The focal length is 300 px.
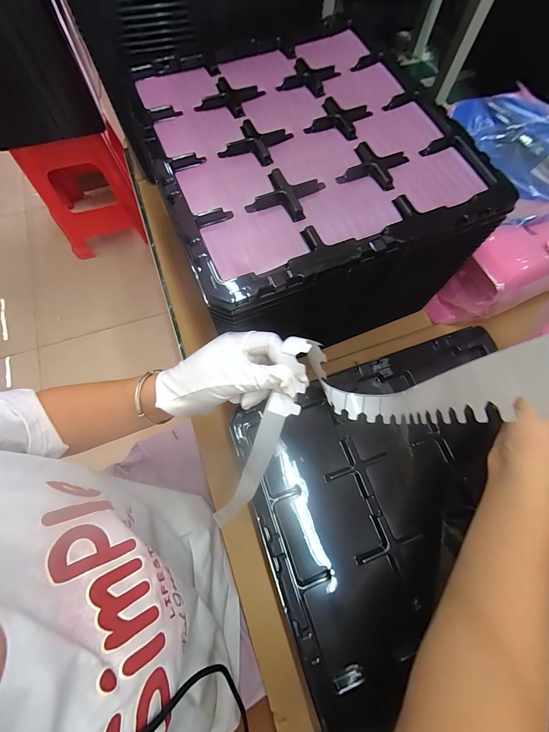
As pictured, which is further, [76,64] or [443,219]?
[76,64]

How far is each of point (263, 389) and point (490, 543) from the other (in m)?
0.227

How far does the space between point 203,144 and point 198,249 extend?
0.492 feet

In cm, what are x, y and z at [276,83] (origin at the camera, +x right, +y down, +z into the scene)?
(0.3, -34.9, 36.6)

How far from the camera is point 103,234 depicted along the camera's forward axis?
1303 millimetres

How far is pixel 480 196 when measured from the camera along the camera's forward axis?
0.305 m

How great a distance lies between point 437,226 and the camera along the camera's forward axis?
0.291 m

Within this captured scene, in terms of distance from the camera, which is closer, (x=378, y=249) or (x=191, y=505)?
(x=378, y=249)

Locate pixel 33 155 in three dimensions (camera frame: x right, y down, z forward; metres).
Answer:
(-0.785, -0.685, 0.963)

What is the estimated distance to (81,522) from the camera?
243 mm

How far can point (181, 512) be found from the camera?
1.455ft

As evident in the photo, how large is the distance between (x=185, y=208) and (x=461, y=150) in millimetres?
307

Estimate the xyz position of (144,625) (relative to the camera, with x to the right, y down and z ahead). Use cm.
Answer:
(-10.1, 20.1, 23.0)

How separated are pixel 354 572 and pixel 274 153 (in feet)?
1.632

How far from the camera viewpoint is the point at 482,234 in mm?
333

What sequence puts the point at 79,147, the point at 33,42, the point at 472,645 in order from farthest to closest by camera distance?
the point at 79,147, the point at 33,42, the point at 472,645

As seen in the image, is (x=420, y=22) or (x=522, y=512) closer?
(x=522, y=512)

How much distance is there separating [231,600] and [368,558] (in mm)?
271

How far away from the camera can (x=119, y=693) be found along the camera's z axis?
186 mm

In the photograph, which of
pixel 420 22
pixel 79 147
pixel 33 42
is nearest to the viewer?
pixel 420 22

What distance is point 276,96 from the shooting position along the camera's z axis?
1.188ft

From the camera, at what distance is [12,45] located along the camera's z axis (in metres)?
0.796

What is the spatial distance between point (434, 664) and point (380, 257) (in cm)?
34.0
